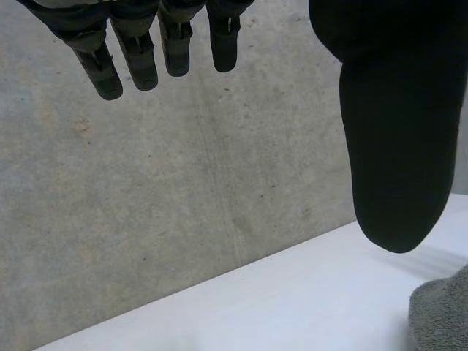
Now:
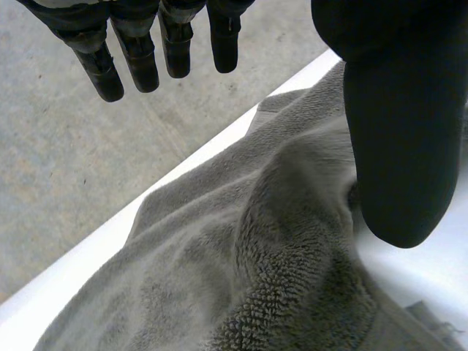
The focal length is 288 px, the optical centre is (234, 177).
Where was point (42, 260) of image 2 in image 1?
[72, 323]
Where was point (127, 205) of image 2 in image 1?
[173, 293]
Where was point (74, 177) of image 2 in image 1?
[137, 252]
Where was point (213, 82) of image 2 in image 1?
[291, 202]
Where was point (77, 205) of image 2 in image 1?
[128, 280]
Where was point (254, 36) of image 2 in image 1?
[341, 172]
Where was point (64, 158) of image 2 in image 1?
[136, 232]
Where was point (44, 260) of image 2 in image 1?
[75, 324]
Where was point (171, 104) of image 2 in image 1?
[248, 211]
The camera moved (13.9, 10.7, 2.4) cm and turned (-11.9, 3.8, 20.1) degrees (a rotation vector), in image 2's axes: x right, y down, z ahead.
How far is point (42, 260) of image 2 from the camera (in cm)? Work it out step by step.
Same point in image 1: (72, 323)
Lens distortion: small
Corrected for the turn = (72, 323) rotated by (11.9, -3.8, -20.1) degrees = (111, 304)
Parallax in x = 111 − 42 = 69 px
Pixels from centre = 111 − 234 = -123 px
Depth = (focal length × move right − pixels from centre × move ahead) ÷ parallax = (288 × 13.9 − (-123) × 2.4) ÷ 69 = (4003.2 − (-295.2)) ÷ 69 = 4298.4 ÷ 69 = 62.3 cm
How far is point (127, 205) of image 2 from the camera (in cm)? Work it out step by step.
Same point in image 1: (173, 293)
Lens distortion: small
Corrected for the turn = (173, 293) rotated by (11.9, -3.8, -20.1) degrees = (189, 246)
Parallax in x = 189 − 127 = 62 px
Pixels from centre = 189 − 234 = -45 px
Depth = (focal length × move right − pixels from centre × move ahead) ÷ parallax = (288 × 13.9 − (-45) × 2.4) ÷ 62 = (4003.2 − (-108)) ÷ 62 = 4111.2 ÷ 62 = 66.3 cm
